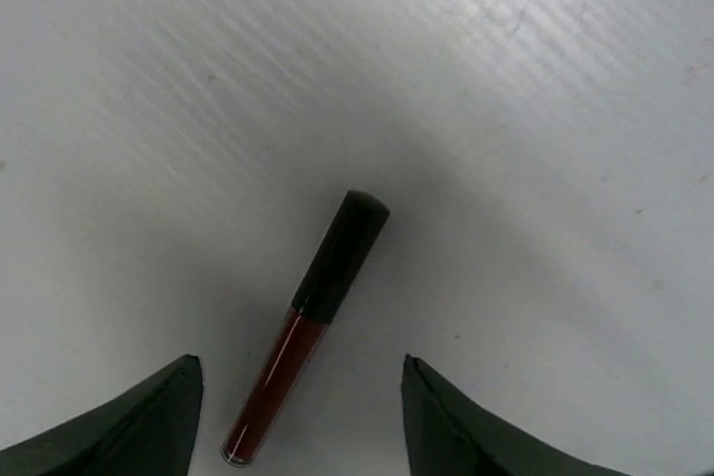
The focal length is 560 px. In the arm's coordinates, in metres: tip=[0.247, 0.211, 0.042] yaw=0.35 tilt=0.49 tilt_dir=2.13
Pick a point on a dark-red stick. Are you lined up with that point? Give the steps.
Dark-red stick: pixel (306, 327)
Going straight down, the gripper lands at: (312, 333)
Offset right in the picture ≈ -0.002 m
Offset up in the picture ≈ 0.002 m
Picture right, in the arm's axes = (cos(yaw), sin(yaw)) = (cos(0.35), sin(0.35)) = (0.939, 0.343)
Picture up, in the arm's axes = (-sin(yaw), cos(yaw)) = (-0.343, 0.939)
Move = offset right × picture right + offset up × picture up = -0.002 × (0.939, 0.343) + 0.002 × (-0.343, 0.939) = (-0.003, 0.001) m
Target = tip + move = (0.247, 0.211) + (-0.003, 0.001) = (0.244, 0.212) m
Distance to move = √((-0.003)² + 0.001²) = 0.003 m
Lined up (within 0.02 m)? 0.003 < 0.02, so yes
